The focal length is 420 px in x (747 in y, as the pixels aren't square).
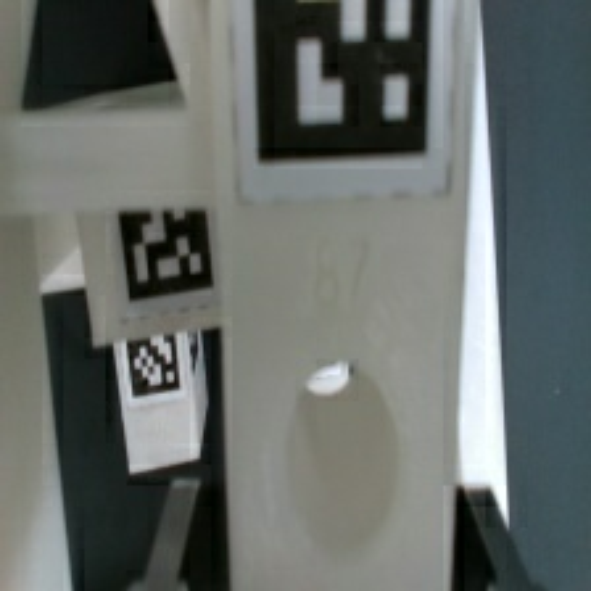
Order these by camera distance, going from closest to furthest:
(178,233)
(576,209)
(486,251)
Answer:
(178,233)
(486,251)
(576,209)

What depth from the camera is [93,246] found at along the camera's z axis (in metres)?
0.094

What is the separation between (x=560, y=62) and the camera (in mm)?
186

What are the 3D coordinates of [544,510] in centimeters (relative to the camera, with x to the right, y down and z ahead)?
(13.3, 6.7, 22.7)

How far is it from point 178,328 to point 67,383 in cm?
14.3

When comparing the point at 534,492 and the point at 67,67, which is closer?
the point at 67,67

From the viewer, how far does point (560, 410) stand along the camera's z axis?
21.6 centimetres

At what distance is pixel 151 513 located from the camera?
222 millimetres

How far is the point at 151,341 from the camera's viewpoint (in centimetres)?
17.2

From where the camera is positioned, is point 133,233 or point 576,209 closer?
point 133,233

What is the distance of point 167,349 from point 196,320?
0.083 meters

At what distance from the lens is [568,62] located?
186mm

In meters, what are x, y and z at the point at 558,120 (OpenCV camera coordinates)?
(0.118, -0.044, 0.191)

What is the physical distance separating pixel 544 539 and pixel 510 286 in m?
0.089

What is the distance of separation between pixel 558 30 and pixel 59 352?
24.6 centimetres

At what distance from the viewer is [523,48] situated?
0.185 meters

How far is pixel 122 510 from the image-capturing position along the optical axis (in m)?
0.221

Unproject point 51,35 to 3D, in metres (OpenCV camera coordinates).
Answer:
(-0.107, -0.062, 0.181)

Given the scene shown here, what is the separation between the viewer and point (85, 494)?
0.720 feet

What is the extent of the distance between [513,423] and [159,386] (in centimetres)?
17.5

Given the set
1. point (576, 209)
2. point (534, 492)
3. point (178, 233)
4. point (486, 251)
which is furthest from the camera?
point (534, 492)

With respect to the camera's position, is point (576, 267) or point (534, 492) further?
point (534, 492)
